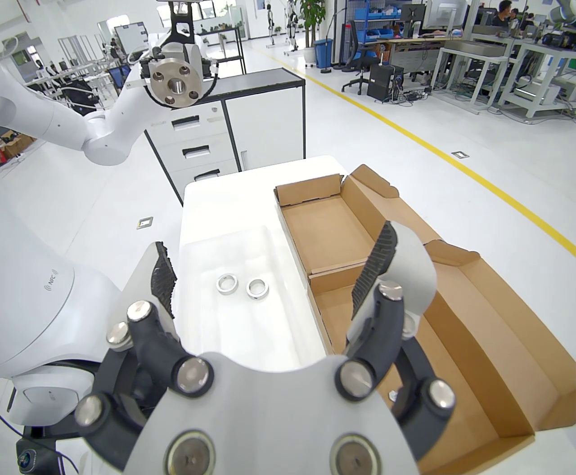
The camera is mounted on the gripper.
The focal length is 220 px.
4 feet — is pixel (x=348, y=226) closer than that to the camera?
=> Yep
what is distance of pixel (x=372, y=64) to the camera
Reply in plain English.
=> It's roughly 10.5 feet from the lens.
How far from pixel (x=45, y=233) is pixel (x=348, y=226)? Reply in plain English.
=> About 8.5 feet.
